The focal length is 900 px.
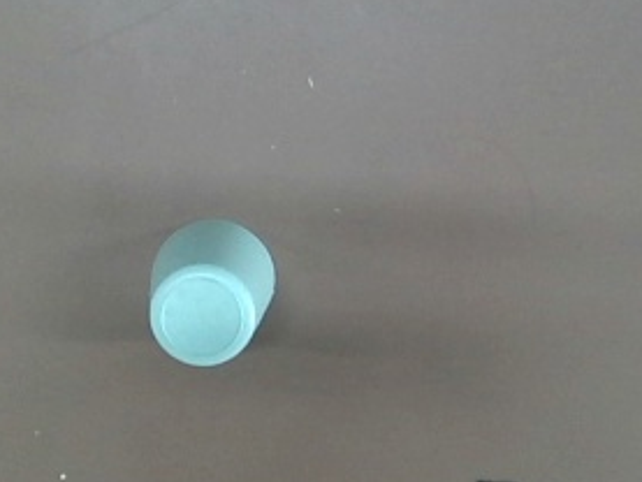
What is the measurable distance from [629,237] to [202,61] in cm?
28.4

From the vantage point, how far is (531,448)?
0.59 metres

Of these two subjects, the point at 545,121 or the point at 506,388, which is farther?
the point at 506,388

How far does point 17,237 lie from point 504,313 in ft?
1.01

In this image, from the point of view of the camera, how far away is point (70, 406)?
57.3cm

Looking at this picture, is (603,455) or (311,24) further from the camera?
(603,455)

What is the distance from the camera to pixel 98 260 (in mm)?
554

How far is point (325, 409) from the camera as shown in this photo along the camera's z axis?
58.1 centimetres

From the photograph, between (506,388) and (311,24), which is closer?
(311,24)

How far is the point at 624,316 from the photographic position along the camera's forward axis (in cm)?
57.7

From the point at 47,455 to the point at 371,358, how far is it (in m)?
0.22

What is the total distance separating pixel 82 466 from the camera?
0.58 metres

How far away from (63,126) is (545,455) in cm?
36.9

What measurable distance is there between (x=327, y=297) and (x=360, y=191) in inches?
2.76

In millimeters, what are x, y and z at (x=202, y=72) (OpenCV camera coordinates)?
(-71, -101, 532)

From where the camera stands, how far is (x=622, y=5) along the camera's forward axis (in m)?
0.54

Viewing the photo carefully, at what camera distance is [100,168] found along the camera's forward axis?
541 millimetres

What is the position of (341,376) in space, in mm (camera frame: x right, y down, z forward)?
(12, 85, 577)

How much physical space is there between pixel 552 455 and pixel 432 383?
0.304 ft

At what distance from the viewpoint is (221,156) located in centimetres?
54.4

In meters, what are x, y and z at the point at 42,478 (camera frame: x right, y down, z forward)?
(-0.180, 0.153, 0.583)
